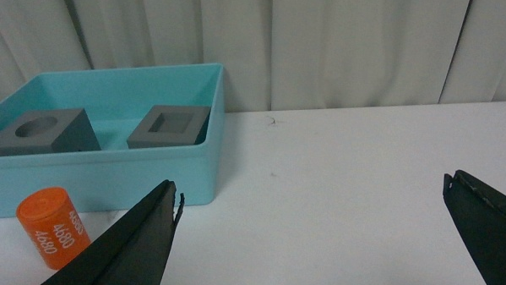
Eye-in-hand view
The cylinder located at column 55, row 227: still ahead of the fingertips after they advance 0.2 m in the direction they face? Yes or no?

no

I need to point straight at the cylinder located at column 55, row 227. How much left/right, how much up/down (meters)? Roughly is fine.

left 0.22 m, down 0.20 m

